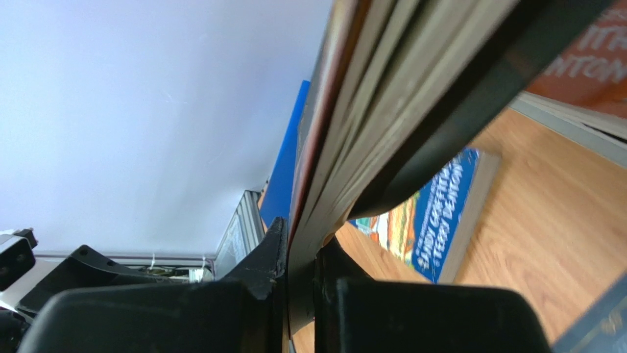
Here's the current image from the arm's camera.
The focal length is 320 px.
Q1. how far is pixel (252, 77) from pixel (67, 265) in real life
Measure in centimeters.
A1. About 44.4 cm apart.

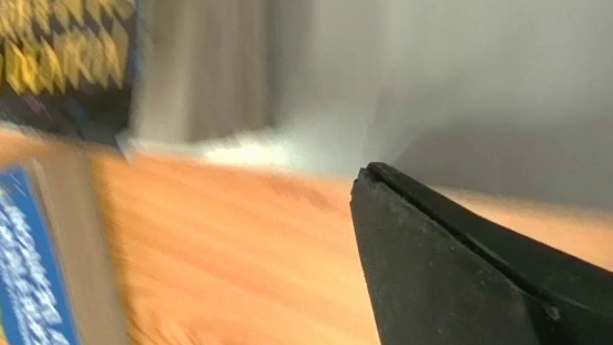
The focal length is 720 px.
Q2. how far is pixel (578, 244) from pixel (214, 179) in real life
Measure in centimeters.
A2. About 11.9 cm apart.

